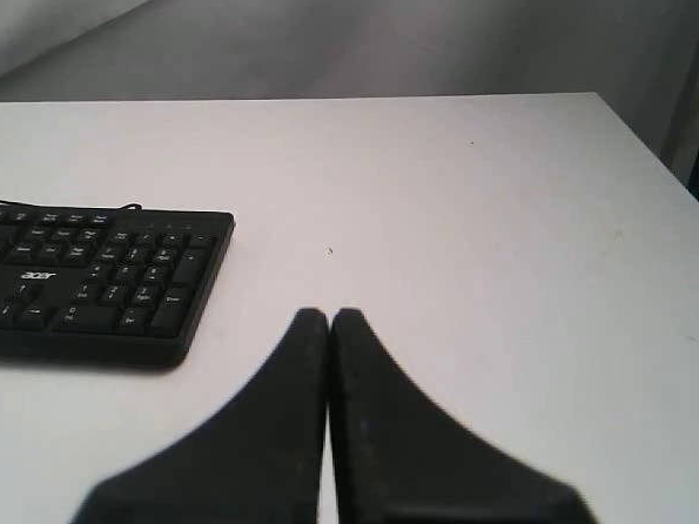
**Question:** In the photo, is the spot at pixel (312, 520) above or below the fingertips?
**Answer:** below

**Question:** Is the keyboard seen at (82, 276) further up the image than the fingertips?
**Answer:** yes

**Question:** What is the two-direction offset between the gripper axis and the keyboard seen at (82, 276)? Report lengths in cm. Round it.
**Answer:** left 15, down 9

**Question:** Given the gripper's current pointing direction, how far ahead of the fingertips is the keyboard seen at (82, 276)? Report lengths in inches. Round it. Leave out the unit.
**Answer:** 10

